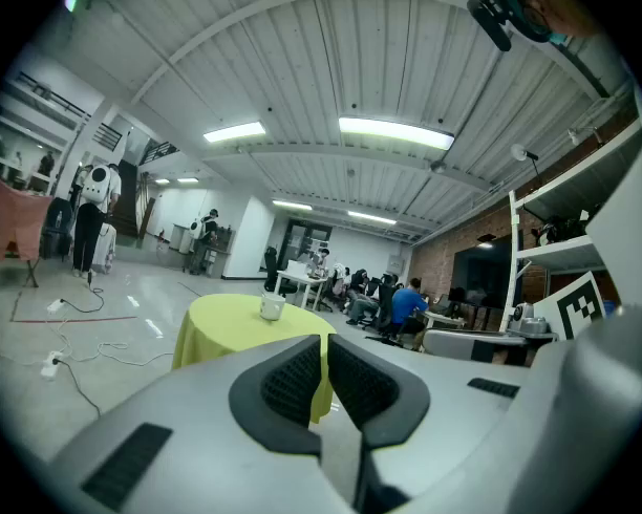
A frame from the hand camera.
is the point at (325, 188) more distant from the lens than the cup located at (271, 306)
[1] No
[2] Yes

2

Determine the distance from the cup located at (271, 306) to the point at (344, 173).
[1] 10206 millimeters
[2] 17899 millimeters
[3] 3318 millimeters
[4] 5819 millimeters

3

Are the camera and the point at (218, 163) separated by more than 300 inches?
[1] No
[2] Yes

1

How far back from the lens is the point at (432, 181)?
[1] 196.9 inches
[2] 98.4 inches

2

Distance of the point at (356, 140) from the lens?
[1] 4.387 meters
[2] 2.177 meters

2

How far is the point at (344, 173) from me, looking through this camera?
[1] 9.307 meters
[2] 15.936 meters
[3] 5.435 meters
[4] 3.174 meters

4

